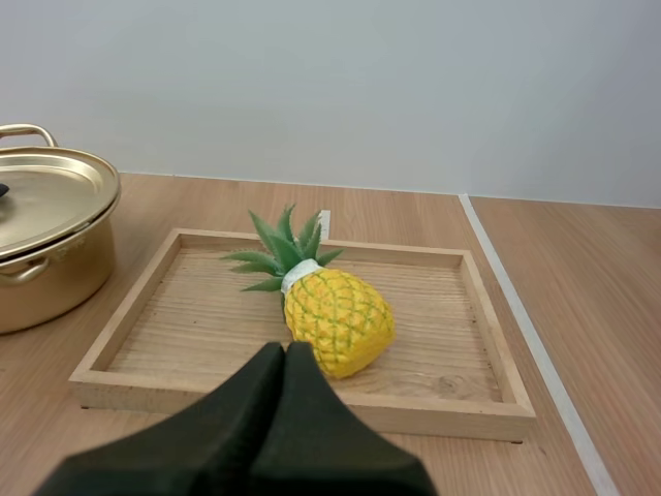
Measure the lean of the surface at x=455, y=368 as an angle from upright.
89 degrees
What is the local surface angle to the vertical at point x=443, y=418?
5 degrees
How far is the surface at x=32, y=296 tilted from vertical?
16 degrees
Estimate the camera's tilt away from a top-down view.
55 degrees
